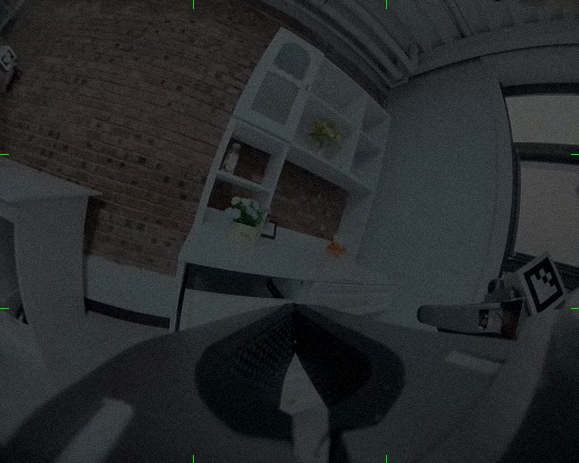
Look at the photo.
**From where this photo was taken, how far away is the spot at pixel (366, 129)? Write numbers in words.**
one hundred twenty-two centimetres

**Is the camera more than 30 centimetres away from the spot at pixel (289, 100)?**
yes

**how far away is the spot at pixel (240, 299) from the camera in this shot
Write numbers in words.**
fifty centimetres

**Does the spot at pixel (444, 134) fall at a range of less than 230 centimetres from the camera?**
yes

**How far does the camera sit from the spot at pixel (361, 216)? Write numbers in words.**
one hundred seventeen centimetres

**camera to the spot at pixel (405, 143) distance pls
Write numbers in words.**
one hundred twenty-three centimetres

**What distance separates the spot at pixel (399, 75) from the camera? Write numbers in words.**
one hundred nine centimetres

